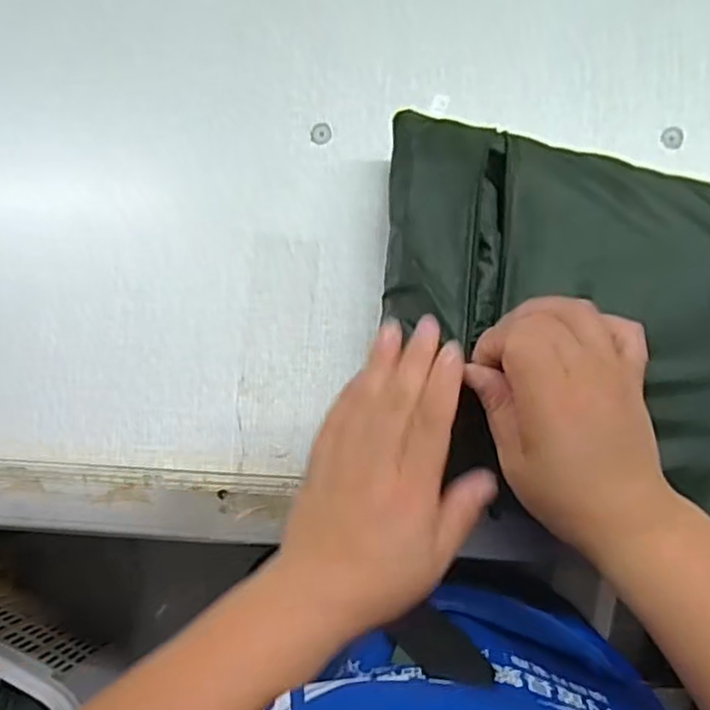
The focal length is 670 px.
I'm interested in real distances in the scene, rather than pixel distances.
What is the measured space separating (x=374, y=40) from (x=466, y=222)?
18.7cm

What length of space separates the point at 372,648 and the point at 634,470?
0.166 metres

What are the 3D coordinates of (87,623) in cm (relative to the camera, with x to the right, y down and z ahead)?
(-52.7, 52.9, 123.3)

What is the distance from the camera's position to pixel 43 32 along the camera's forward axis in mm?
522

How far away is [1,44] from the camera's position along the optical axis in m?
0.517

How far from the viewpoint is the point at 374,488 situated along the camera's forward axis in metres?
0.328

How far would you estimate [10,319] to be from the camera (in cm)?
48.3

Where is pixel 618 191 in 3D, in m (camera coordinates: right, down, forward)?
(0.152, -0.092, 0.426)

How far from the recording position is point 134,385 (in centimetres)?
47.4

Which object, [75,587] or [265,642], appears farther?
[75,587]

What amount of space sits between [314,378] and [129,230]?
0.174 meters

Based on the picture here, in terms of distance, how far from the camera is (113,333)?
0.480 metres

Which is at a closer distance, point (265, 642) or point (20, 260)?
point (265, 642)

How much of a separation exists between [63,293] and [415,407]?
0.291 m

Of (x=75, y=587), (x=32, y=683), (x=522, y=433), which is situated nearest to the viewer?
(x=522, y=433)

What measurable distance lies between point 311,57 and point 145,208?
0.521 ft

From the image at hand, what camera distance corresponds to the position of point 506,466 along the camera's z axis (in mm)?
341

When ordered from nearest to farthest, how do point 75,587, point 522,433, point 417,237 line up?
point 522,433, point 417,237, point 75,587

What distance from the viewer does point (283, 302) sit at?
1.588ft

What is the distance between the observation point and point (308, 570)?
0.315 metres

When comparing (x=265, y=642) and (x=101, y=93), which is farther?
(x=101, y=93)

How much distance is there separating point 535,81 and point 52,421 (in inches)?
16.23

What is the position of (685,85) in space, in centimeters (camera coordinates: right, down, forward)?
(22.1, -17.7, 50.7)
